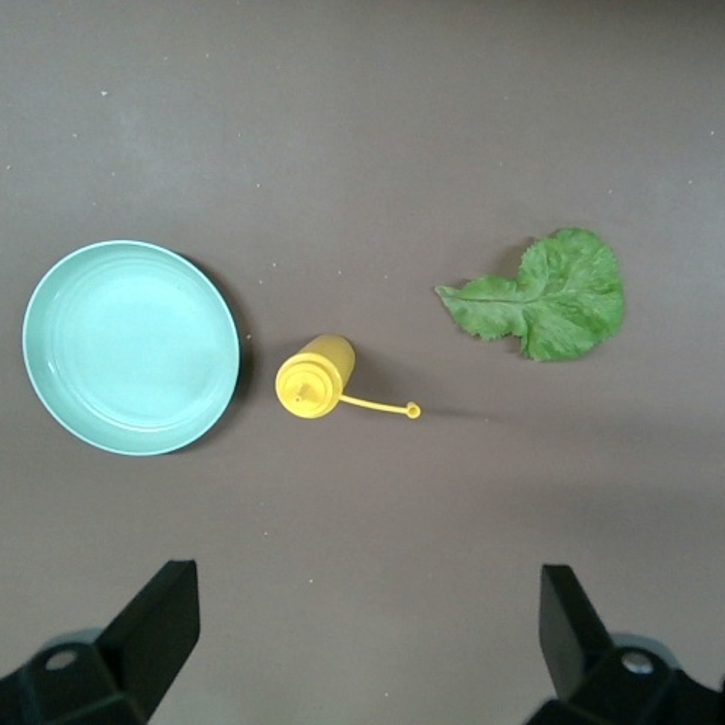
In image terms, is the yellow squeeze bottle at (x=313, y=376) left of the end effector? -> Yes.
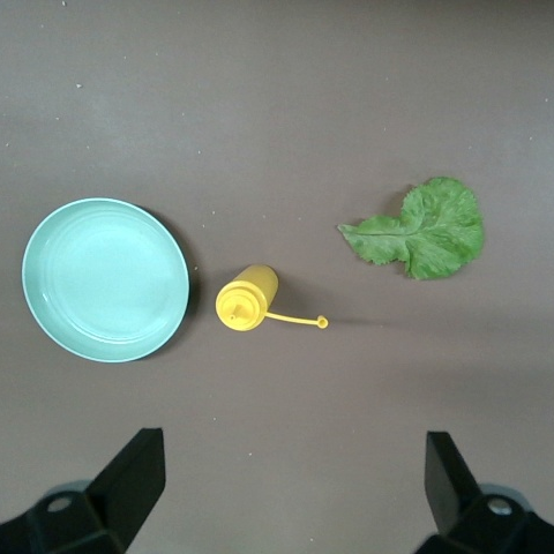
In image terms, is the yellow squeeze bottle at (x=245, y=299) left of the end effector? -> Yes.
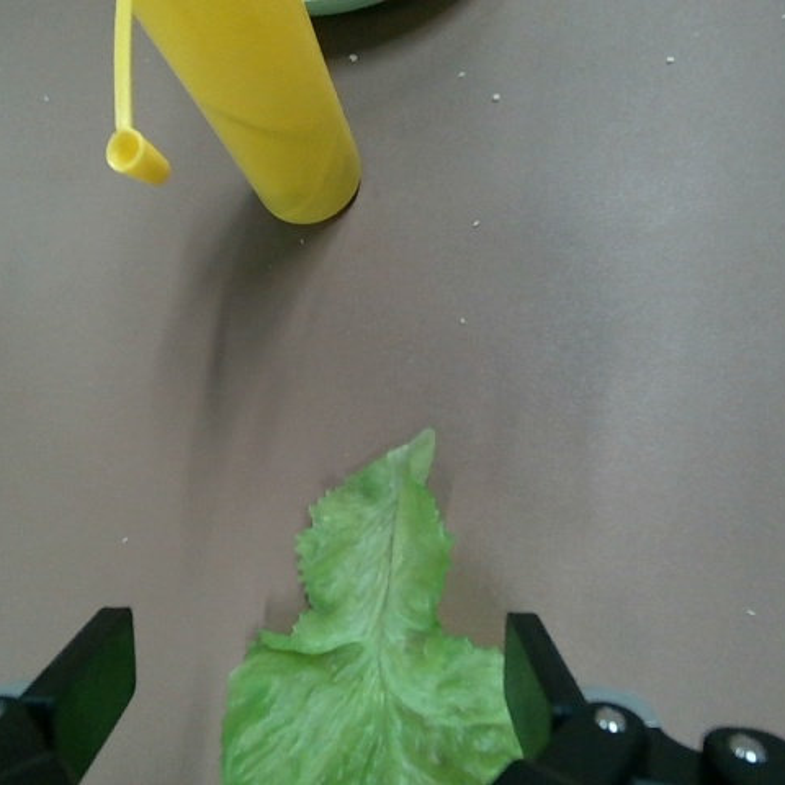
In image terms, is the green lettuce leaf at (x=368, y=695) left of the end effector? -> No.
